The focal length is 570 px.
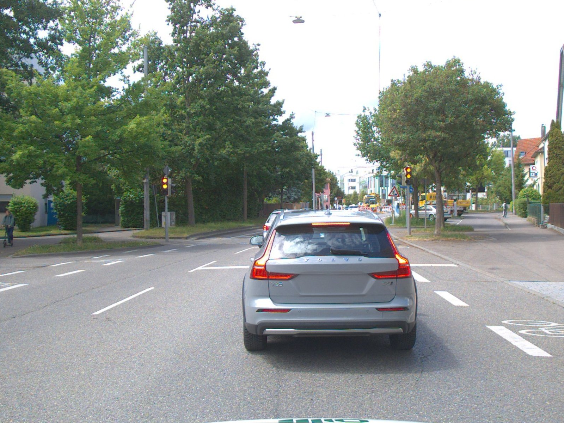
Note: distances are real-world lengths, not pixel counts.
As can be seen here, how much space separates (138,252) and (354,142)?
23.6 m

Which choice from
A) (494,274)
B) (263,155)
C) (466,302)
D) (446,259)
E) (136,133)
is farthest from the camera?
(263,155)

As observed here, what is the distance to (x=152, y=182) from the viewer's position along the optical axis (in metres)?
40.7

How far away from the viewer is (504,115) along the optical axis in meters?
23.1

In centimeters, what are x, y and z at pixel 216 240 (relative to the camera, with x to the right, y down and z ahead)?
(-355, 150, 3096)

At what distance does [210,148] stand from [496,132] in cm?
1682

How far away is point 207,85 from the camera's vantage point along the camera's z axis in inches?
1487

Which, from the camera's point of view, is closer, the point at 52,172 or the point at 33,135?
the point at 33,135

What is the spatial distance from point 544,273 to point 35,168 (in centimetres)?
1825

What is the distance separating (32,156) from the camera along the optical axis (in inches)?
875

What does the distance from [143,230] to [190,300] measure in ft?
89.9

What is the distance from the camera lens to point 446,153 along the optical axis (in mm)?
24296

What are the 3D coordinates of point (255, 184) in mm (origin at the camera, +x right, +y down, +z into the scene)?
(-2500, -2398, 54047)

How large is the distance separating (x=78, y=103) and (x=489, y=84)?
16.2 meters

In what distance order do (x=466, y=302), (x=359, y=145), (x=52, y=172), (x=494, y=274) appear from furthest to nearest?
(x=359, y=145) > (x=52, y=172) > (x=494, y=274) > (x=466, y=302)

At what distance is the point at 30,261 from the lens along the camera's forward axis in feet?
66.5

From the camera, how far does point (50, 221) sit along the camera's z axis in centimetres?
4321

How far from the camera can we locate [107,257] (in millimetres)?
21734

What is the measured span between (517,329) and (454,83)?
16.6m

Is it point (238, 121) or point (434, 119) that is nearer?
point (434, 119)

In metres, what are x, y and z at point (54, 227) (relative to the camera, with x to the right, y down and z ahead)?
(-16.18, 1.09, 40.88)

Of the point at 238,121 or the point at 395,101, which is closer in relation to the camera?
the point at 395,101

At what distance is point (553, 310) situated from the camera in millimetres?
8601
